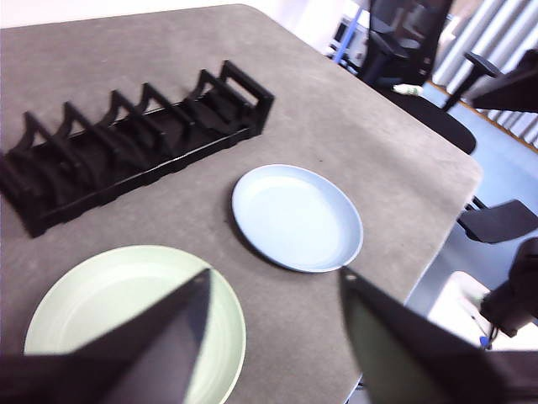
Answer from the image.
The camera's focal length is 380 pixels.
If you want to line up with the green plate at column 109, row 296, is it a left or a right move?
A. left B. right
A.
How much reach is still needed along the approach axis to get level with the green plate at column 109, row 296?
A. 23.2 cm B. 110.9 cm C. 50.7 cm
A.
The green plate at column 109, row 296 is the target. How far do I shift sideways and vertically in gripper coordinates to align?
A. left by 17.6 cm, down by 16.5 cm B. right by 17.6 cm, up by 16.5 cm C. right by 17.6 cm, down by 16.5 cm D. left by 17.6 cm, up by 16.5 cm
A.
